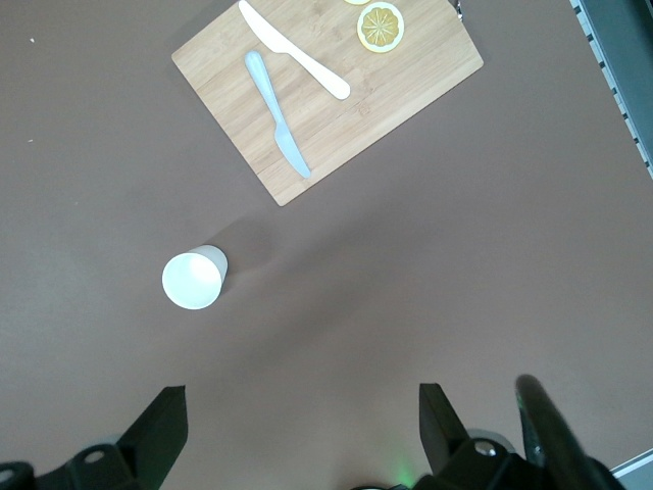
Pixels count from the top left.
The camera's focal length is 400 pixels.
- Moving forward 20 inches along where it's aimed, does the hand stay short of the cup @ column 194, row 275?
A: Yes
B: No
- B
- Horizontal alignment with the cup @ column 194, row 275 requires moving which way, left or right?
A: left
B: right
- A
